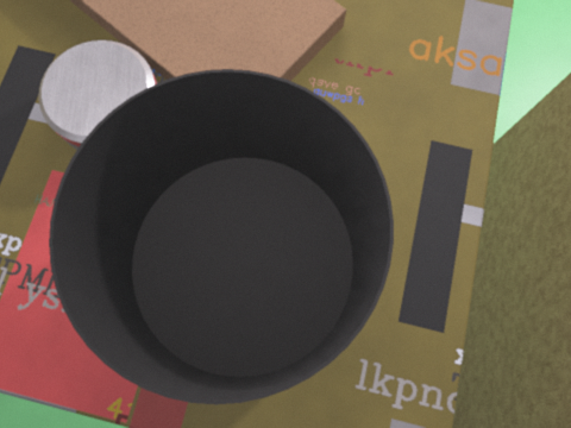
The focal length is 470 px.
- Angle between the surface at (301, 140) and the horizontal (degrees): 90°
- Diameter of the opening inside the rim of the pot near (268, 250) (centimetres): 16.3 centimetres
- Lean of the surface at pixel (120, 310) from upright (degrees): 0°
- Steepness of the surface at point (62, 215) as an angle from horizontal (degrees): 90°
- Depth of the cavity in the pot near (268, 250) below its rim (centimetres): 12.1 centimetres
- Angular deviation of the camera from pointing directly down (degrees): 15°
